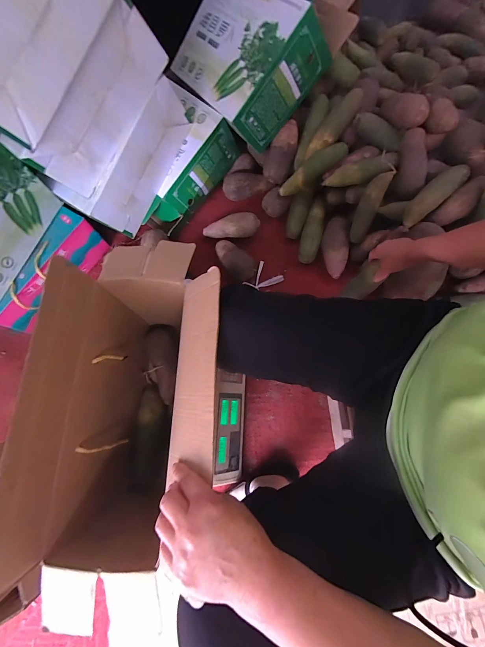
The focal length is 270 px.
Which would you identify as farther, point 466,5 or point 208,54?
point 466,5

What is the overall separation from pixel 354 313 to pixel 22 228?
2.510ft

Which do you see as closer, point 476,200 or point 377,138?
point 476,200

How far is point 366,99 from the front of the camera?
2.396ft

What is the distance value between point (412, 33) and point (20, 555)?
1662 mm

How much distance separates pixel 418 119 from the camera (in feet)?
2.129

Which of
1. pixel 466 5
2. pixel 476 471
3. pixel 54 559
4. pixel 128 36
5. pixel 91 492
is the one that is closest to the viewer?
pixel 476 471

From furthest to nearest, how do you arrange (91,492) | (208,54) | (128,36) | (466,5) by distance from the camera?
(466,5), (208,54), (128,36), (91,492)

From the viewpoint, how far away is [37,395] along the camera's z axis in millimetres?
301

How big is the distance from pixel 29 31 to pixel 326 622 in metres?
0.787

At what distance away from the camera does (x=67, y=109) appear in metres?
0.500

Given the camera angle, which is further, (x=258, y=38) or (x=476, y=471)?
(x=258, y=38)

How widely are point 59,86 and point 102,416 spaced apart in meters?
0.568

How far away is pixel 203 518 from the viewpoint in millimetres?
231

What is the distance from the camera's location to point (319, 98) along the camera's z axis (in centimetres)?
72.2

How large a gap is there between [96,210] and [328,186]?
588 mm

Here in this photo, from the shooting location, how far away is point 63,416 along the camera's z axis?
0.341m

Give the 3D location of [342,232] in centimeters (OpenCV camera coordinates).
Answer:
(27.3, -24.8, 73.1)

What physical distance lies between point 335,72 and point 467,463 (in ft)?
3.168

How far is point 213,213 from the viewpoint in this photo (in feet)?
2.744

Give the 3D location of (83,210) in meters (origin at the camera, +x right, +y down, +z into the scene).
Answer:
(-0.377, -0.268, 0.633)

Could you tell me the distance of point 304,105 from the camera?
30.89 inches

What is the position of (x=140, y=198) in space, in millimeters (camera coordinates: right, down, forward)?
(-272, -332, 712)
